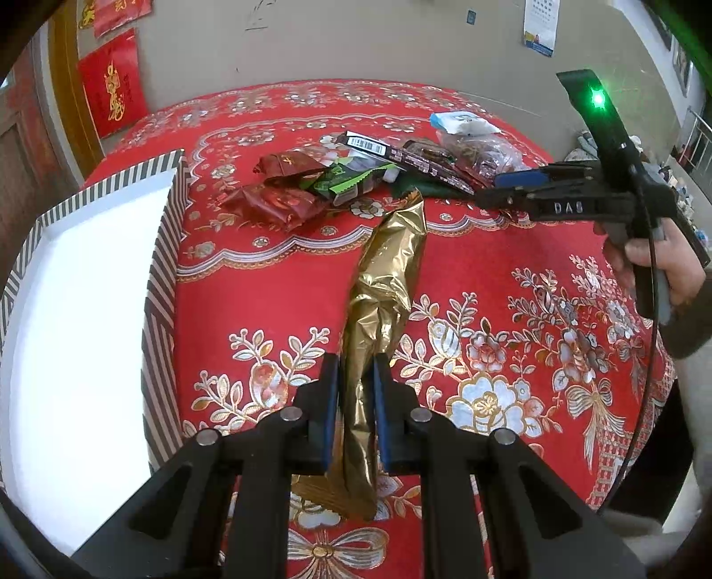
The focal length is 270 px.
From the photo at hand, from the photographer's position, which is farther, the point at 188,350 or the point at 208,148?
the point at 208,148

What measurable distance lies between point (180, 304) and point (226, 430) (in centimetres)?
8.5

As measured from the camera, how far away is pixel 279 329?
5.82 inches

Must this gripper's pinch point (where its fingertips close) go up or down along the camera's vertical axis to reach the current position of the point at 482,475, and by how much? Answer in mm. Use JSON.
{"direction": "down", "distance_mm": 17}

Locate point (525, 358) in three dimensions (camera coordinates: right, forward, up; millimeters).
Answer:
(113, 150, -42)

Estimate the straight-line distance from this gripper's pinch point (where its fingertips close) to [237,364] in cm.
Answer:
6.1

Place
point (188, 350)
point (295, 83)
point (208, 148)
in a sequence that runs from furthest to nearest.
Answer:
point (295, 83) → point (208, 148) → point (188, 350)

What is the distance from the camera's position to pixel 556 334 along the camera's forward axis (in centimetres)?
16.1

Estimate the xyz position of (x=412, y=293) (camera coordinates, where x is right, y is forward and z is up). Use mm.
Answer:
(31, 139, 0)

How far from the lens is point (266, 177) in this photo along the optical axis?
0.184 meters

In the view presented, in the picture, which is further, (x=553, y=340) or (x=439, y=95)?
(x=439, y=95)

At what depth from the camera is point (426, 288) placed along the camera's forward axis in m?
0.174

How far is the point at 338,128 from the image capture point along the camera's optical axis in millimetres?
312

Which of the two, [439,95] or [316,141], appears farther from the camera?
[439,95]

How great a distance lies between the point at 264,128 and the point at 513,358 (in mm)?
375

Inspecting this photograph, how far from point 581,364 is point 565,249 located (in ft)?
0.443

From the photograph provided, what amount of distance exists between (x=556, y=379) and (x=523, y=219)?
17.0 centimetres

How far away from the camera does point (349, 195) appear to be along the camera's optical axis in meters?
0.191

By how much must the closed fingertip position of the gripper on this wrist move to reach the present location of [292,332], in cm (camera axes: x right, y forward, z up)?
(-3.3, 1.7, 1.3)

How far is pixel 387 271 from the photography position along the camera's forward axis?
0.137 metres

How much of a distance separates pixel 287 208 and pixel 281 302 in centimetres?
6.5

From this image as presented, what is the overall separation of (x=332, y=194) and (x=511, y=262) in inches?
6.01

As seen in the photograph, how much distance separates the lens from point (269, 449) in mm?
61

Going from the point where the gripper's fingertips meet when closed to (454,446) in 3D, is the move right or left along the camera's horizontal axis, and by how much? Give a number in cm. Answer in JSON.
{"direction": "right", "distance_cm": 2.8}

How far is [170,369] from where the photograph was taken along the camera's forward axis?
121 mm

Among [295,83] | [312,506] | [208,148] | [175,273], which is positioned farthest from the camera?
[295,83]

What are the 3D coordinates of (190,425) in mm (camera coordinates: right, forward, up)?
(-84, 111, -68)
